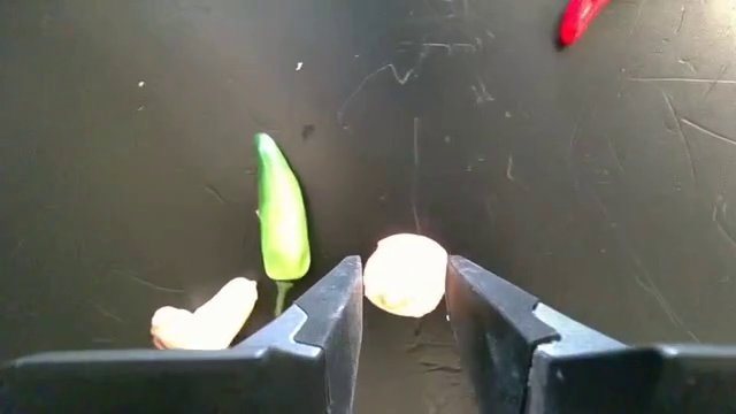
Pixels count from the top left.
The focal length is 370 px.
**Question:** Give me the range from the camera to the red chili near (x=579, y=18). Reply in plain English.
**Answer:** It's about 138 millimeters away.

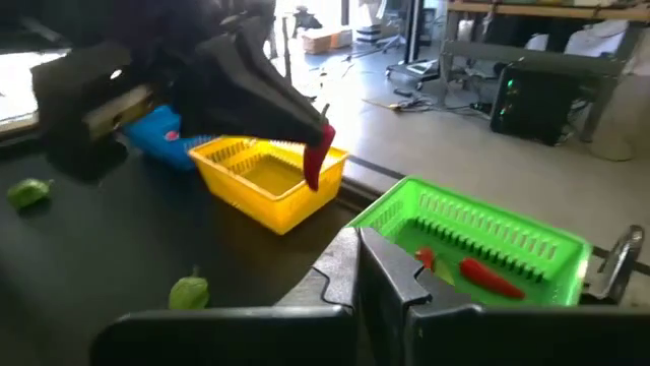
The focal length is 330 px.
**Question:** Give me the range from the camera to the spot at (x=110, y=234). Reply in plain English.
**Answer:** It's about 343 millimeters away.

